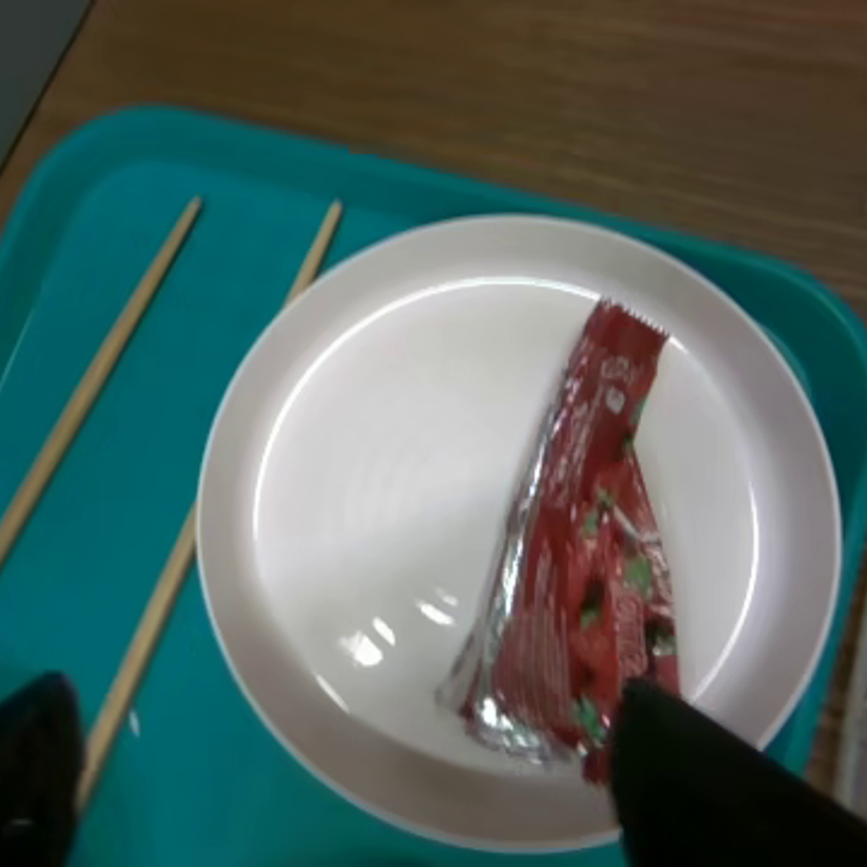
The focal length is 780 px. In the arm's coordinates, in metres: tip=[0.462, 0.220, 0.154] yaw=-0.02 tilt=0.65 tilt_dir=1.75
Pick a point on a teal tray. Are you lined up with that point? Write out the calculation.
Teal tray: at (208, 798)
Where the gripper would land, going straight down: (418, 643)
Error right in the picture ≈ -0.068 m
Error up in the picture ≈ -0.050 m
Picture right, in the arm's axes = (cos(yaw), sin(yaw)) = (cos(-0.02), sin(-0.02)) = (1.000, -0.020)
Picture up, in the arm's axes = (-sin(yaw), cos(yaw)) = (0.020, 1.000)
Move = error right × picture right + error up × picture up = -0.068 × (1.000, -0.020) + (-0.050) × (0.020, 1.000) = (-0.069, -0.049) m
Target = tip + move = (0.462, 0.220) + (-0.069, -0.049) = (0.393, 0.171) m
Length of the move = √((-0.069)² + (-0.049)²) = 0.085 m
Lined up (within 0.02 m)? 0.085 ≥ 0.02, so no
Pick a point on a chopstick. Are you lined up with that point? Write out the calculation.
Chopstick: at (63, 434)
Where the gripper would land, going straight down: (418, 643)
Error right in the picture ≈ -0.126 m
Error up in the picture ≈ 0.069 m
Picture right, in the arm's axes = (cos(yaw), sin(yaw)) = (cos(-0.02), sin(-0.02)) = (1.000, -0.020)
Picture up, in the arm's axes = (-sin(yaw), cos(yaw)) = (0.020, 1.000)
Move = error right × picture right + error up × picture up = -0.126 × (1.000, -0.020) + 0.069 × (0.020, 1.000) = (-0.125, 0.072) m
Target = tip + move = (0.462, 0.220) + (-0.125, 0.072) = (0.337, 0.292) m
Length of the move = √((-0.125)² + 0.072²) = 0.144 m
Lined up (within 0.02 m)? 0.144 ≥ 0.02, so no
